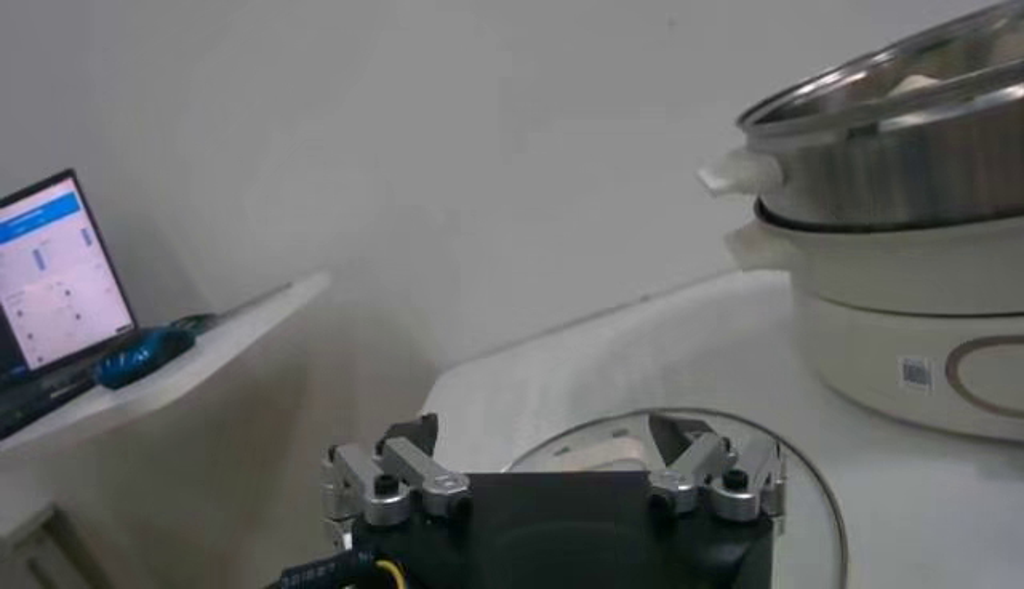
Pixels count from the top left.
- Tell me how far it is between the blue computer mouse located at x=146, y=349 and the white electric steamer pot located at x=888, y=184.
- 558 millimetres
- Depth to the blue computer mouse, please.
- 451 millimetres
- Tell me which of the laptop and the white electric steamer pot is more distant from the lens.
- The laptop
